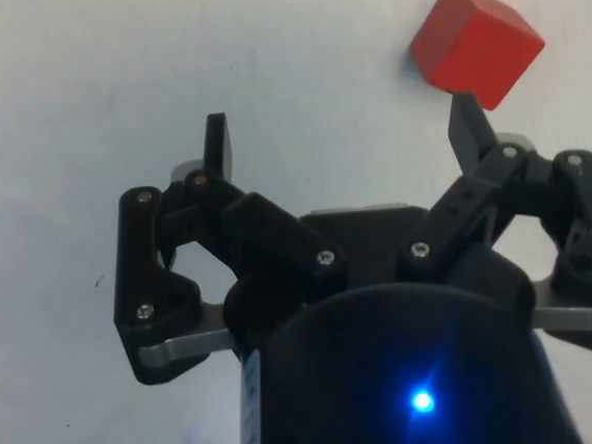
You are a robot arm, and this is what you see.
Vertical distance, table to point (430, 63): 1.6 inches
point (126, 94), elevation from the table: 0.0 inches
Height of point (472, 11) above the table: 1.8 inches
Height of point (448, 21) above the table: 1.2 inches
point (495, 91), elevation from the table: 2.0 inches
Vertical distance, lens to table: 14.6 inches
